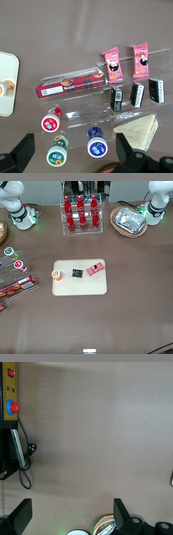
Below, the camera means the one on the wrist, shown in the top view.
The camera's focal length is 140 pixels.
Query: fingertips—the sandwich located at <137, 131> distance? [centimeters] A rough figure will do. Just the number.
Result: 31
